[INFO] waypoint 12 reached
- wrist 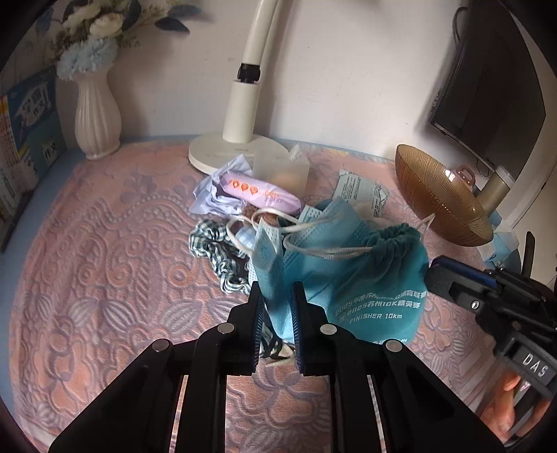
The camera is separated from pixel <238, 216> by 18 centimetres.
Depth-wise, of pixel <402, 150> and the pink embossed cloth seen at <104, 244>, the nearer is the pink embossed cloth seen at <104, 244>.
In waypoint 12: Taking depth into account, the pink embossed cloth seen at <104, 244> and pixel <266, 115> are 35 centimetres apart.
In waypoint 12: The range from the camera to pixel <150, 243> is 18 centimetres.
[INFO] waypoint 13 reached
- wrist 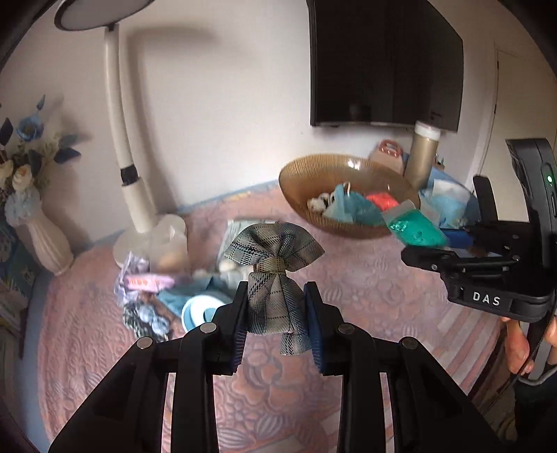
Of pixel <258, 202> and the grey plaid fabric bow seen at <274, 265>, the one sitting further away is pixel <258, 202>.
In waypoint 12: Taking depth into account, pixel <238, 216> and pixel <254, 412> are 16 centimetres apart.
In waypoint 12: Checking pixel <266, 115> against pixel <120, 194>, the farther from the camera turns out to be pixel <266, 115>.
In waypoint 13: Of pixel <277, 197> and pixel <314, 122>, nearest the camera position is pixel <314, 122>.
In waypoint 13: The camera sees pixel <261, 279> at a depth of 11 centimetres.
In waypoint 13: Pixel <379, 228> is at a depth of 26 centimetres.
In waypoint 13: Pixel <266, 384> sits 19 centimetres from the camera.
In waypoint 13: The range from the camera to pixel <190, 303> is 21 centimetres.
